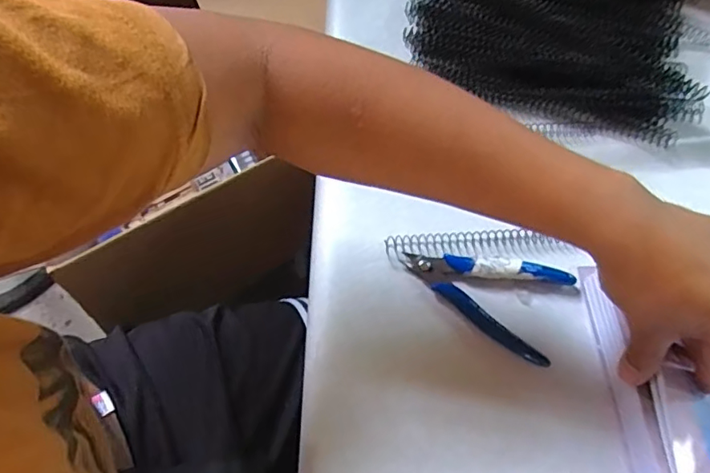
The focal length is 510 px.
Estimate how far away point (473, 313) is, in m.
0.364
